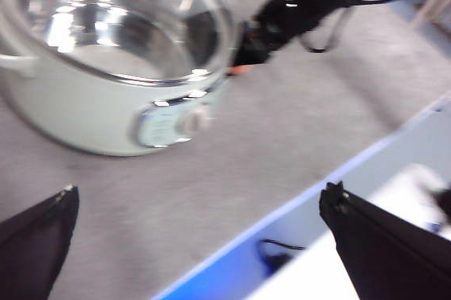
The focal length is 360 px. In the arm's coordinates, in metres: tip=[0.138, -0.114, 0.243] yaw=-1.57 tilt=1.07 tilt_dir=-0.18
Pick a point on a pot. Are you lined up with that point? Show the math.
Pot: at (100, 103)
Where the gripper would land if it went straight down: below the image
Error right in the image: about -0.049 m
Error up in the image: about 0.150 m
Image right, in the arm's axes = (cos(yaw), sin(yaw)) = (cos(-1.57), sin(-1.57)) = (0.001, -1.000)
Image up, in the arm's axes = (-sin(yaw), cos(yaw)) = (1.000, 0.001)
Move = error right * image right + error up * image up = -0.049 * (0.001, -1.000) + 0.150 * (1.000, 0.001) = (0.150, 0.049) m
New position = tip + move = (0.138, -0.114) + (0.150, 0.049) = (0.288, -0.065) m
Length of the move = sqrt(0.150^2 + 0.049^2) = 0.158 m
Lined up (within 0.02 m)? 0.158 >= 0.02, so no
